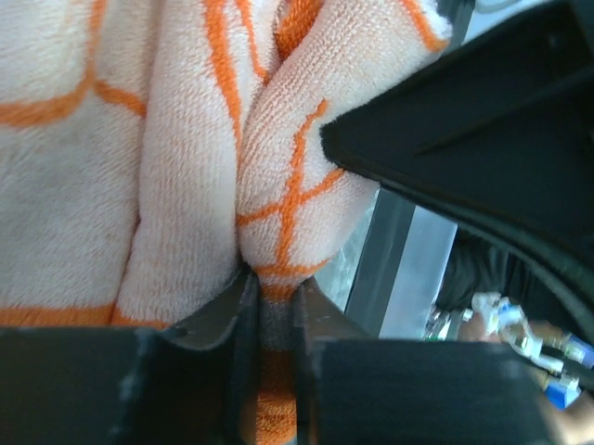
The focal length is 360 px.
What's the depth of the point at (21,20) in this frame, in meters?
0.085m
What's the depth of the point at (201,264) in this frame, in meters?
0.116m
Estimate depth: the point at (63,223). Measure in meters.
0.104m
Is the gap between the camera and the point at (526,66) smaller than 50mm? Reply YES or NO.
NO
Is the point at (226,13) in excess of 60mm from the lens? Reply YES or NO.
YES
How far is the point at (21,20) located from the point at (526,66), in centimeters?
13.3cm
